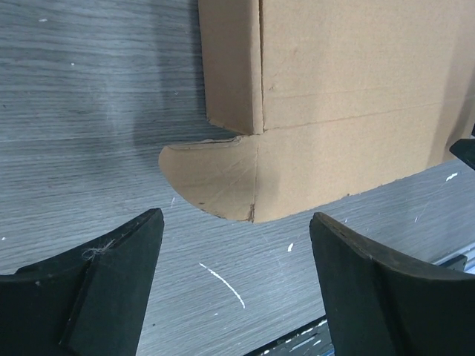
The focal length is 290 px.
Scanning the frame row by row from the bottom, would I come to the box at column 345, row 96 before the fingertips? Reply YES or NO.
NO
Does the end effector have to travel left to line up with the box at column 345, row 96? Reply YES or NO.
NO
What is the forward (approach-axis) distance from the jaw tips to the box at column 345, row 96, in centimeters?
6.7 cm
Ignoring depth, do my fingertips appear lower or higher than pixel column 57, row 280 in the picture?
higher
